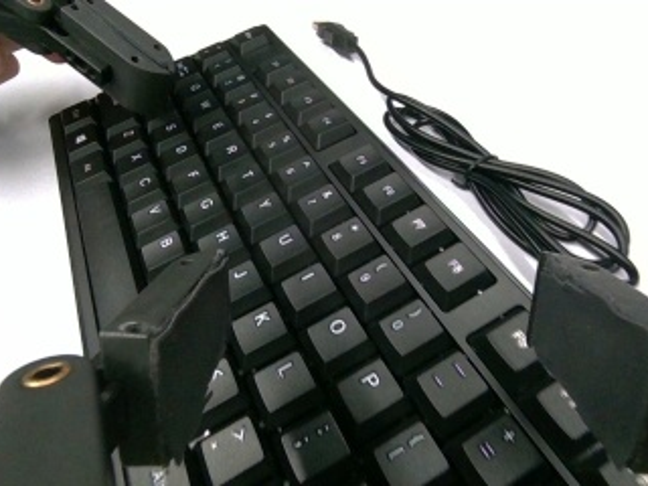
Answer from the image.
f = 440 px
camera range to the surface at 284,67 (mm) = 216
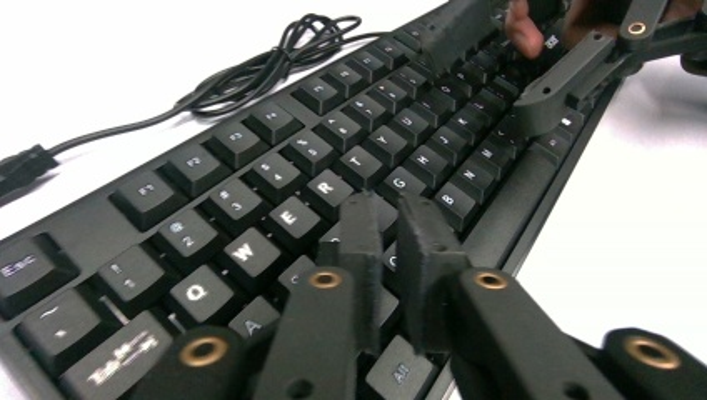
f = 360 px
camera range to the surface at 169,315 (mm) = 106
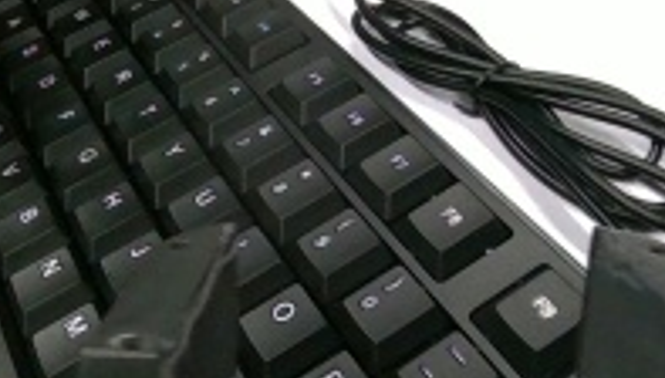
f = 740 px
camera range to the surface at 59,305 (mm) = 158
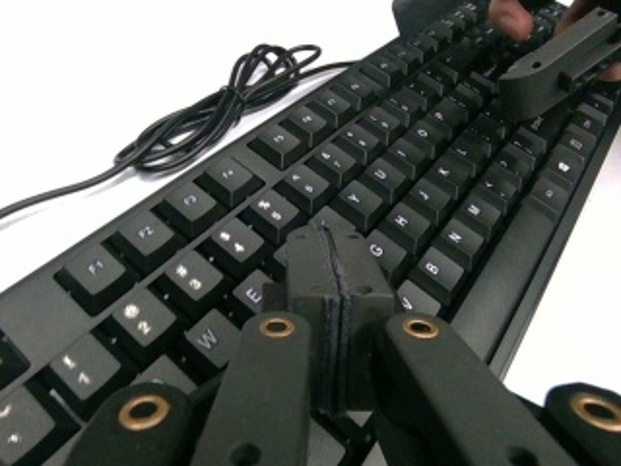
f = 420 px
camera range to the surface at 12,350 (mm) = 107
